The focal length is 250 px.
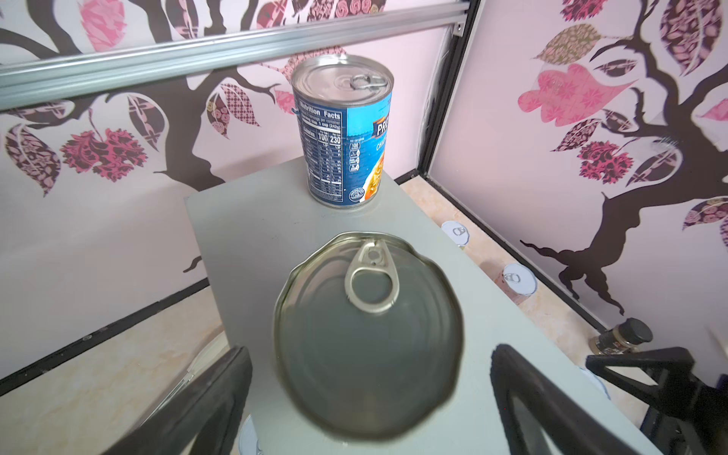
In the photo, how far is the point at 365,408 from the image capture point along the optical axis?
8.2 centimetres

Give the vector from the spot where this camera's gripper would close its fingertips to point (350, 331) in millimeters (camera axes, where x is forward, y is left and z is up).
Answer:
(1, 6, 10)

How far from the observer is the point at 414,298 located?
105mm

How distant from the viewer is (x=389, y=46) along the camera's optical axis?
55.0 centimetres

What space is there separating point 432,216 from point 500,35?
429 mm

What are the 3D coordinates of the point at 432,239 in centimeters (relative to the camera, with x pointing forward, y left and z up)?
(25.5, -6.4, -2.2)

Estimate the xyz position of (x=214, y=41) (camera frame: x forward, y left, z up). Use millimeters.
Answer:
(346, 209, 222)

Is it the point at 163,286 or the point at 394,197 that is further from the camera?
the point at 163,286

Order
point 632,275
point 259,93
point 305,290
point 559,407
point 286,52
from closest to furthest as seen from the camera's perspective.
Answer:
point 559,407
point 305,290
point 286,52
point 259,93
point 632,275

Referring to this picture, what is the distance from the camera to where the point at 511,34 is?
55.1cm

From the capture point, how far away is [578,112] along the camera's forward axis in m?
0.51

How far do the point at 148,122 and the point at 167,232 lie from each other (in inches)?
8.22

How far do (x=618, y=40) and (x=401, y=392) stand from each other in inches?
24.80

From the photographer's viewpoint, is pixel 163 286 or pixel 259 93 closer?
pixel 259 93

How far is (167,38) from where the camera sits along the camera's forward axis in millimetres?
330

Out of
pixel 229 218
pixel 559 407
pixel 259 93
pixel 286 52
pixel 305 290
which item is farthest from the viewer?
pixel 259 93

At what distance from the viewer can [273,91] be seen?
461 mm

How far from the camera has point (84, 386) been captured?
443mm

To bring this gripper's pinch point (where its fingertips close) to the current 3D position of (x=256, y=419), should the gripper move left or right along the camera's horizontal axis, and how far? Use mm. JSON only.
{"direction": "left", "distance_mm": 70}

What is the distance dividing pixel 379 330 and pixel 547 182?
672 mm

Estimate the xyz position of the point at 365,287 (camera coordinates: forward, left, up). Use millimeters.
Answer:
(106, 1, -28)

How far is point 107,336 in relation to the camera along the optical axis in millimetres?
502

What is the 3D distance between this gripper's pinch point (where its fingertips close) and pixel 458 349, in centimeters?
3.5

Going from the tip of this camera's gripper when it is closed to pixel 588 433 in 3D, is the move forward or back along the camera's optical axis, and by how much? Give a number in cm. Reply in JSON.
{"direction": "back", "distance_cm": 3.7}

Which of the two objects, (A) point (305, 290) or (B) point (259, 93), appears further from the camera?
(B) point (259, 93)

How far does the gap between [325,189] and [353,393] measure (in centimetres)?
18.5

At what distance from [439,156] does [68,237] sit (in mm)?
865
